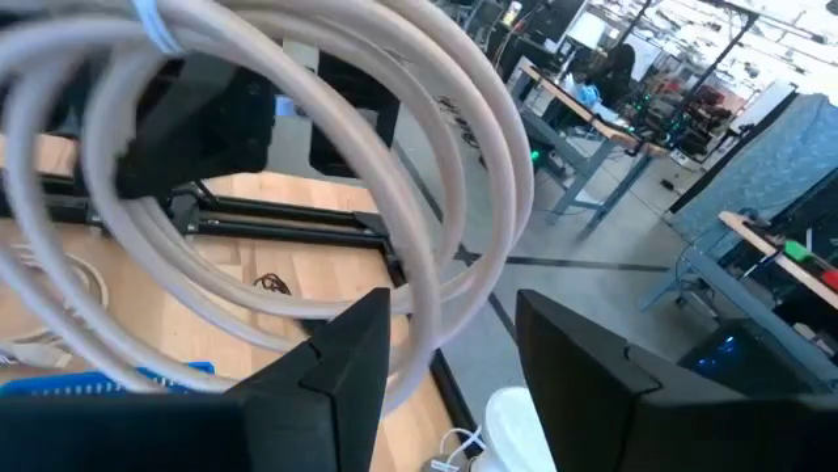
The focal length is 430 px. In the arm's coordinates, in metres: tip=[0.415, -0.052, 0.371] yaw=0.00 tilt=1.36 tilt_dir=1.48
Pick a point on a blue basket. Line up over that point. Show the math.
Blue basket: at (71, 382)
Where the gripper would land: below the picture
Gap right in the picture ≈ -0.188 m
Gap up in the picture ≈ 0.147 m
Picture right, in the arm's axes = (cos(yaw), sin(yaw)) = (cos(0.00), sin(0.00)) = (1.000, 0.000)
Picture up, in the arm's axes = (-sin(yaw), cos(yaw)) = (0.000, 1.000)
Move = gap right × picture right + gap up × picture up = -0.188 × (1.000, 0.000) + 0.147 × (0.000, 1.000) = (-0.188, 0.147) m
New position = tip + move = (0.415, -0.052) + (-0.188, 0.147) = (0.227, 0.095) m
Length of the move = √((-0.188)² + 0.147²) = 0.239 m
Already lined up (within 0.02 m)? 0.239 ≥ 0.02, so no
